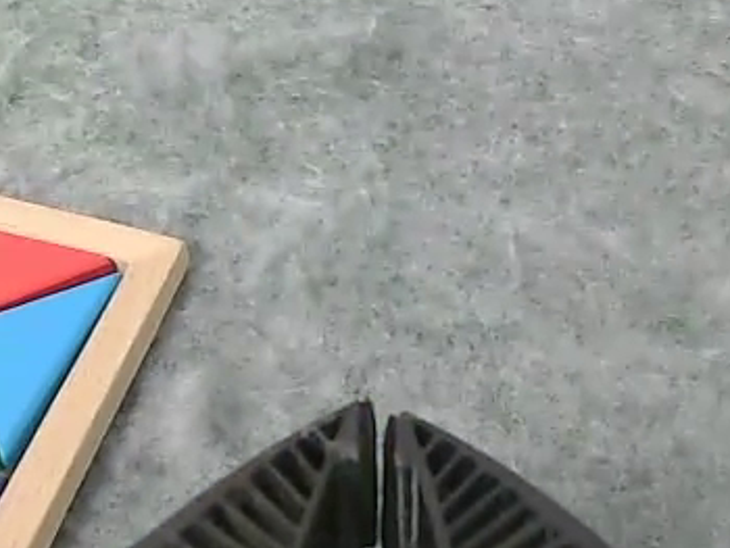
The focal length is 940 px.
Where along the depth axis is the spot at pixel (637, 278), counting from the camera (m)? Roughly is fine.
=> Approx. 0.24 metres.
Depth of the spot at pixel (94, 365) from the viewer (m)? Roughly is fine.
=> Approx. 0.22 metres.
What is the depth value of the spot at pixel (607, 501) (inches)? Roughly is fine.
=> Approx. 8 inches.
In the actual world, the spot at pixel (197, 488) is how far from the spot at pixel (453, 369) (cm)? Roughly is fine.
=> Approx. 6 centimetres.
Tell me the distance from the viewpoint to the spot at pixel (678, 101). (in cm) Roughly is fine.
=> Approx. 27 centimetres.
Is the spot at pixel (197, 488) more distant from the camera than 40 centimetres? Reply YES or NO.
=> NO.
